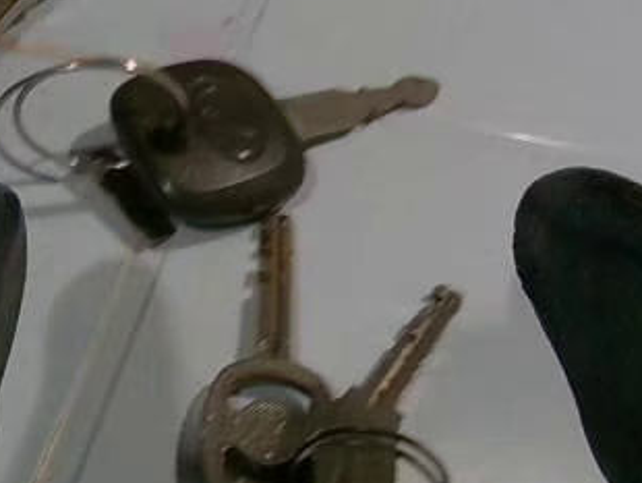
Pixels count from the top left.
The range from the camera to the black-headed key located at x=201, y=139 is 14.4 cm.
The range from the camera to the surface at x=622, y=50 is 21.6 cm.
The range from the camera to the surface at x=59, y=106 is 15.0 cm.
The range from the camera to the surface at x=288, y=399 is 12.7 cm.
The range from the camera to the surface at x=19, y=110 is 14.7 cm.
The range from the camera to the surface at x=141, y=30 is 17.0 cm.
